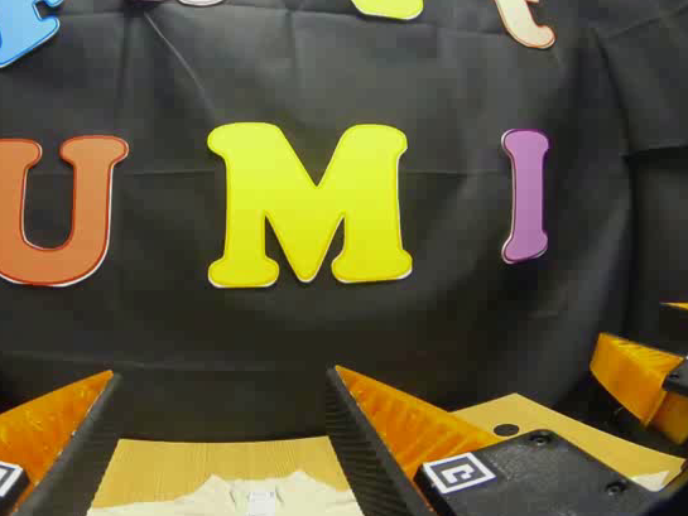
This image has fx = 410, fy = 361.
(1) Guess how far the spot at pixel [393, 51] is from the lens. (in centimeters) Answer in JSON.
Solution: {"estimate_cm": 71.0}
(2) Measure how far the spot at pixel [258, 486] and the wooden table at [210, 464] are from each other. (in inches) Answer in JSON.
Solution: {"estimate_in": 3.8}
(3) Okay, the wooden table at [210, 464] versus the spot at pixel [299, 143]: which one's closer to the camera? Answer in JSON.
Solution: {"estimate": "wooden table at [210, 464]"}
